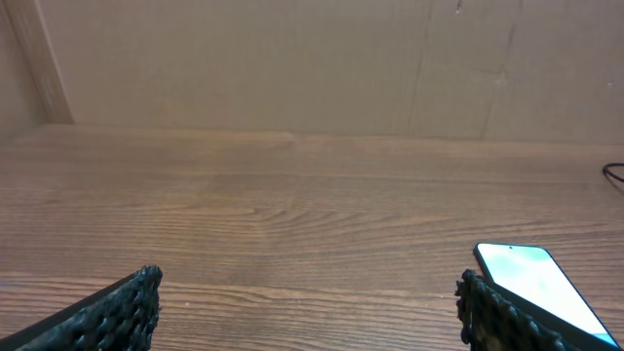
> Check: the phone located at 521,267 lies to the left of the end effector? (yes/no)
No.
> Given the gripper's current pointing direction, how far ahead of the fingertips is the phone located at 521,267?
174 mm.
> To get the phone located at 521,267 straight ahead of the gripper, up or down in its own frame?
Down.
